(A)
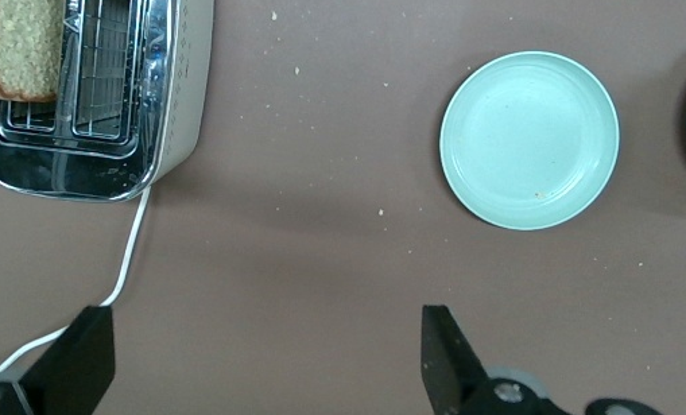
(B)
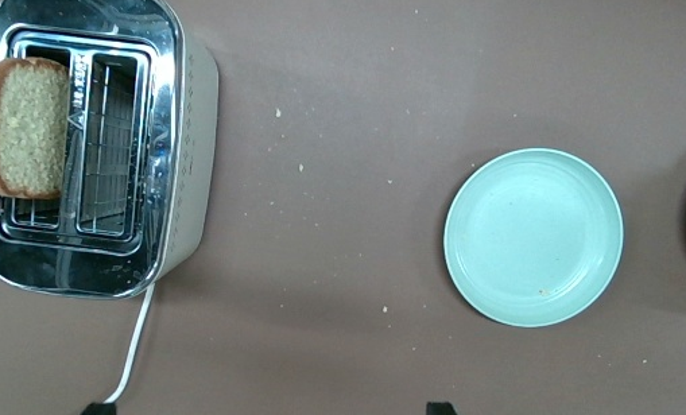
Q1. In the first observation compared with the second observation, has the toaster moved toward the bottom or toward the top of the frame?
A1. toward the top

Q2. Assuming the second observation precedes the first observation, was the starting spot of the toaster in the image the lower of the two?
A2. yes

